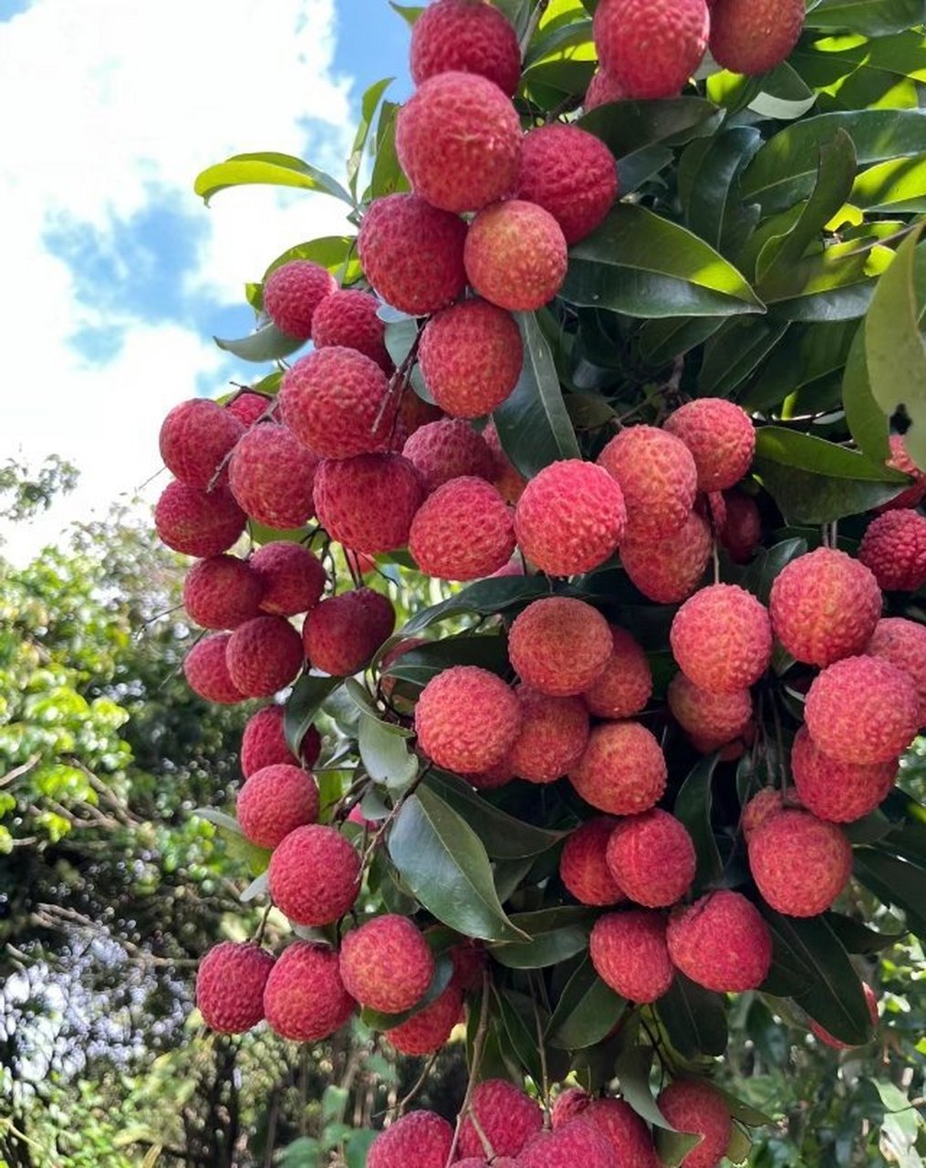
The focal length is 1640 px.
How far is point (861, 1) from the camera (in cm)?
52.7
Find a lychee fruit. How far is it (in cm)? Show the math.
Location: (412, 254)
Opposite edges: (380, 199), (442, 307)
Size in the image = sqrt((442 - 380)^2 + (307 - 199)^2) = 125 px
Real size: about 3.3 cm
Depth = focal length * real size / size in the image = 1640 * 3.3 / 125 = 43.3 cm
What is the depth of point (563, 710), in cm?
48.2
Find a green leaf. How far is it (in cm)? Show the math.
Location: (447, 868)
Opposite edges: (405, 801), (495, 939)
Size in the image = sqrt((495 - 405)^2 + (939 - 801)^2) = 165 px
Real size: about 4.9 cm
Depth = focal length * real size / size in the image = 1640 * 4.9 / 165 = 48.7 cm
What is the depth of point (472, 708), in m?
0.469
